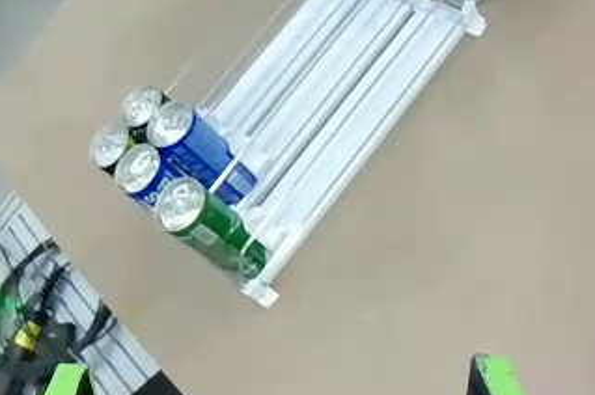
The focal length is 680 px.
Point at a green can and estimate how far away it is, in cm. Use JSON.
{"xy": [191, 215], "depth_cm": 57.4}
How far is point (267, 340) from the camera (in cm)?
64.6
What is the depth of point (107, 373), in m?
0.890
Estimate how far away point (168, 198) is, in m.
0.593
